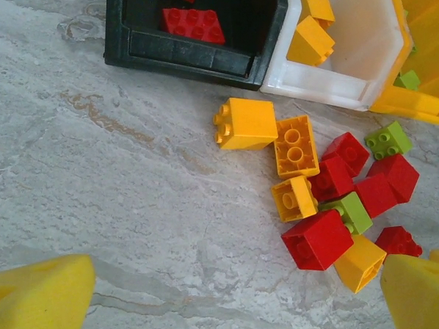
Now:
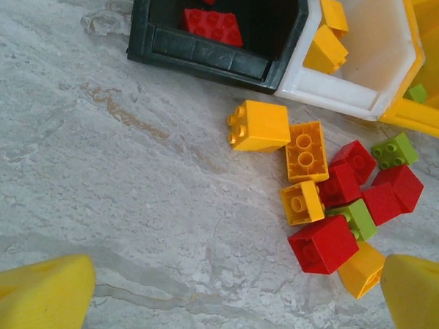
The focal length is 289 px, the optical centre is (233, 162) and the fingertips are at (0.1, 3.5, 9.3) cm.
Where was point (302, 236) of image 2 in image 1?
[295, 233]
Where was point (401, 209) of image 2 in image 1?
[397, 199]
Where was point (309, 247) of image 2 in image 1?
[302, 243]
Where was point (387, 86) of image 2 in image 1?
[377, 74]
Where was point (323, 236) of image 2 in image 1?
[316, 232]
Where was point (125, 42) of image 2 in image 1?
[103, 47]
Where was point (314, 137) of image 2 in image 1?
[303, 131]
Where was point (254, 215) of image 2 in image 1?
[245, 214]
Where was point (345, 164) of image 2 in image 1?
[336, 156]
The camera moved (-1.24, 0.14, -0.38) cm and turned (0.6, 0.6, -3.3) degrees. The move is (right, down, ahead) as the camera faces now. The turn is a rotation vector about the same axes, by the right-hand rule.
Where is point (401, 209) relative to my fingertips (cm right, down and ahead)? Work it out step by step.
Same point in image 1: (397, 199)
Lens distortion: small, but the shift is too small to rely on once the turn is undone
Depth ≈ 27.5 cm
Right of the camera ≈ 16.2 cm
Down from the camera ≈ 4.5 cm
Offset = (right, down, depth) − fingertips = (16.2, 4.5, 27.5) − (0.1, 3.5, 9.3) = (16.1, 1.0, 18.2) cm
Would closing now pinch that exact spot? no
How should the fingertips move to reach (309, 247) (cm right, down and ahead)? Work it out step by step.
Same point in image 1: (302, 243)
Lens distortion: small
Corrected for the turn = (302, 243) rotated by (-0.6, -0.6, 3.3) degrees = (294, 250)
Parallax in x = 294 − 309 = -15 px
Pixels from centre = 294 − 233 = 61 px
Depth = (focal length × move right − pixels from centre × move ahead) ÷ parallax = (289 × (-1.24) − 61 × (-0.38)) ÷ (-15) = (-358.36 − (-23.18)) ÷ (-15) = -335.18 ÷ (-15) = 22.3 cm
Right of the camera = (x − centre x) × depth ÷ focal length = (309 − 233) × 22.3 ÷ 289 = 5.9 cm
Down from the camera = (y − centre y) × depth ÷ focal length = (247 − 162) × 22.3 ÷ 289 = 6.6 cm
Offset = (right, down, depth) − fingertips = (5.9, 6.6, 22.3) − (0.1, 3.5, 9.3) = (5.8, 3.1, 13.0) cm
Would closing now pinch that exact spot? no
